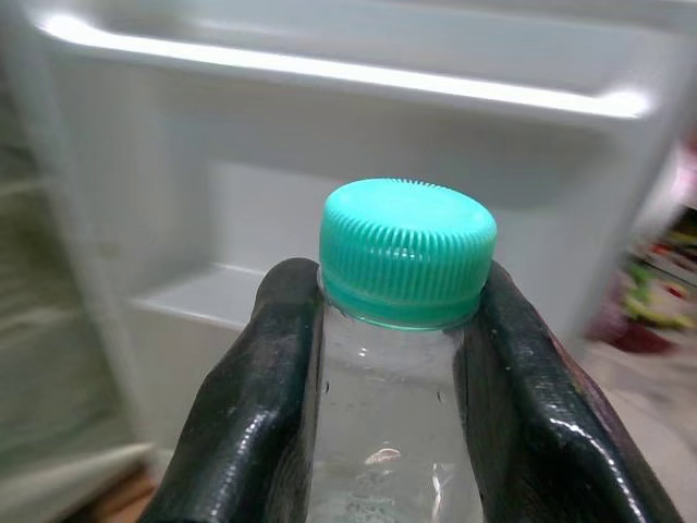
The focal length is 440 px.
Q1. What's the camera's distance to the spot at <382, 85>? [cm] Answer in JSON.
A1. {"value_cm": 23.5}

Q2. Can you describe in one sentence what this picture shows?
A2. Two dark gripper fingers hold a clear bottle with a teal ribbed cap in front of a blurry white moulded panel with shelf-like recesses.

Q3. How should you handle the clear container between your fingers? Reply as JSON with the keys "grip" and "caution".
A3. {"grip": "hold it gently but securely from both sides, below the lid", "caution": "avoid squeezing hard, as the clear body could deform or slip"}

Q4. depth of the teal ribbed cap at <404, 252>
[cm] Answer in JSON.
A4. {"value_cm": 6.7}

Q5. How do the spot at <110, 92> and the spot at <326, 238> compare, which is closer to the camera? Answer in JSON.
A5. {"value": "spot at <326, 238>"}

Q6. Find the distance between the spot at <181, 218> and the camera. [cm] Answer in JSON.
A6. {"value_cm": 37.3}

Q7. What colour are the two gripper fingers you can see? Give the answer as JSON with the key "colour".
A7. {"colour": "black"}

